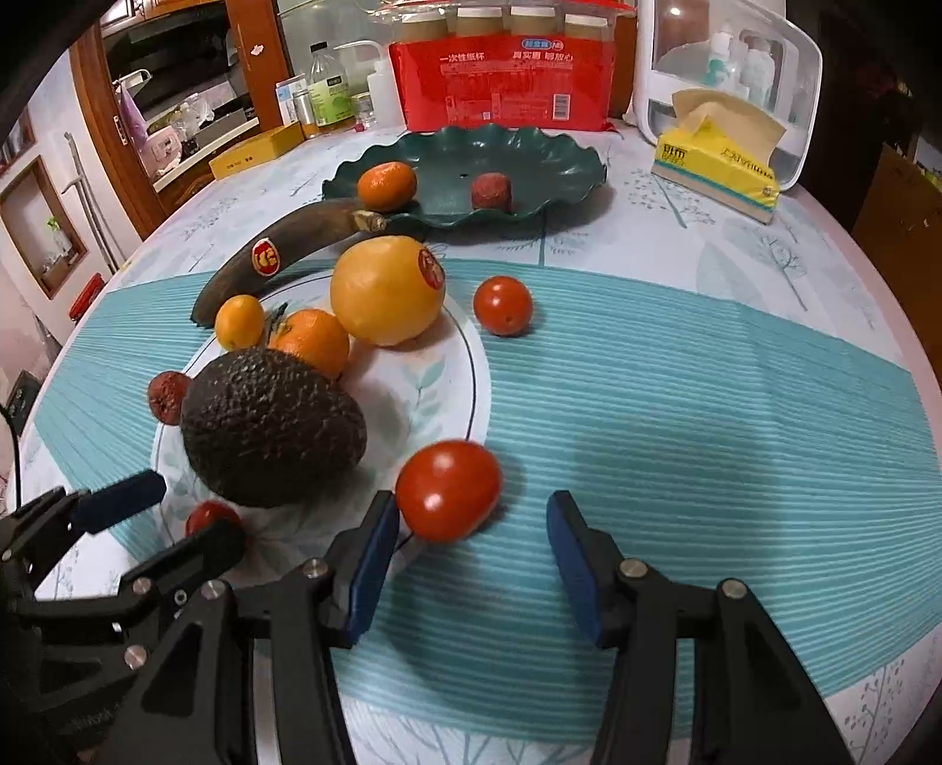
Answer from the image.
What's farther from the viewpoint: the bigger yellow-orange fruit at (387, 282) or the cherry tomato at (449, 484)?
bigger yellow-orange fruit

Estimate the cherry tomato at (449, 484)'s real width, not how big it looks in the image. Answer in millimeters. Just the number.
35

